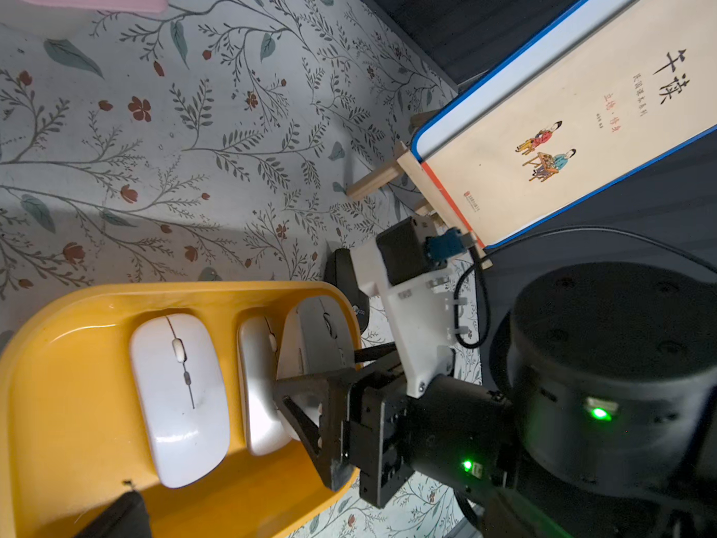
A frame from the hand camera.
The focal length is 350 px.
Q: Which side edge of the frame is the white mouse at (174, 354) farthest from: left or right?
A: Right.
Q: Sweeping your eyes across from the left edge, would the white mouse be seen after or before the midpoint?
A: Before.
